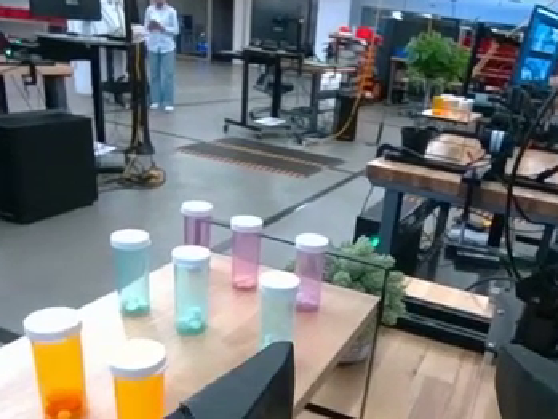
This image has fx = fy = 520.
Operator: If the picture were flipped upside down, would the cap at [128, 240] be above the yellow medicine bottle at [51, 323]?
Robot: No.
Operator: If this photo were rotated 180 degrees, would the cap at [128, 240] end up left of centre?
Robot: No.
